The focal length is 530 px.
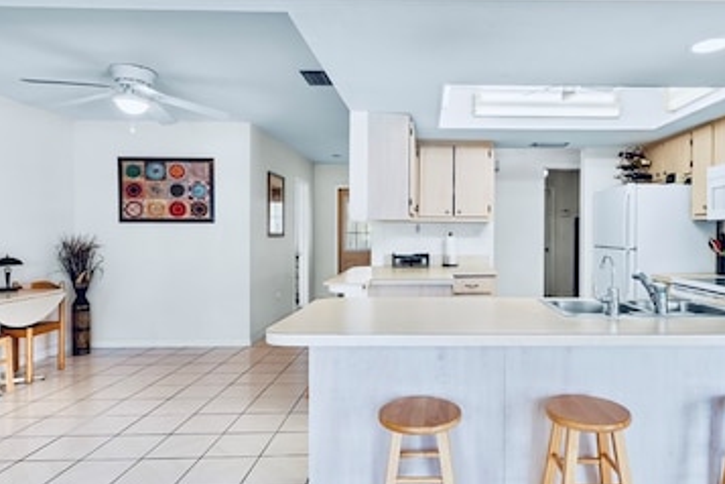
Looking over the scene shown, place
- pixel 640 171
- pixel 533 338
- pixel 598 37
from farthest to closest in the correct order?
pixel 640 171, pixel 598 37, pixel 533 338

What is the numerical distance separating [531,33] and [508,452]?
1661 mm

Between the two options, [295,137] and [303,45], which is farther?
[295,137]

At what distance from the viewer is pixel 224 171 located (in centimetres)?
554

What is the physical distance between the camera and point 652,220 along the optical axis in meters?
4.03

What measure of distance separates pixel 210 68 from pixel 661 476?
3.49 meters

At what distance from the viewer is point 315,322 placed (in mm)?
2029

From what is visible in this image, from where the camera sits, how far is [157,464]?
9.20 ft

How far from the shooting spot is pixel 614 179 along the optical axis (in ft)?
16.6

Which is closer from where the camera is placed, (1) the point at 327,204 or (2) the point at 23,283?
(2) the point at 23,283

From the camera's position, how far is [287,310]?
6992 millimetres

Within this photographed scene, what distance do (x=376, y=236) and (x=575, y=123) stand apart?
205 cm

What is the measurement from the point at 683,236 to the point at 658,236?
7.9 inches

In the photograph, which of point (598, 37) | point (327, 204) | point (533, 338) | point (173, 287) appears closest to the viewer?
point (533, 338)

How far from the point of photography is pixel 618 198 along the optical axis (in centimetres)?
429

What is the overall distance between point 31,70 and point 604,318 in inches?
158

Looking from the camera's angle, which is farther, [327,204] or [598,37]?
[327,204]

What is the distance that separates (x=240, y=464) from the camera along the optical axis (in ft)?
9.02

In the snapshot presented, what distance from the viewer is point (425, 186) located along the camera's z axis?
4637 millimetres

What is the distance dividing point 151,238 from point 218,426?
2.82m

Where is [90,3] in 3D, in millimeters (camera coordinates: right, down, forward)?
(-952, -854, 2064)

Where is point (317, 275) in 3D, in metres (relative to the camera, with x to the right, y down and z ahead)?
(-0.64, 0.54, 8.56)

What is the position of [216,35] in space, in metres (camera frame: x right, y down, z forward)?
(-0.78, -1.14, 3.09)
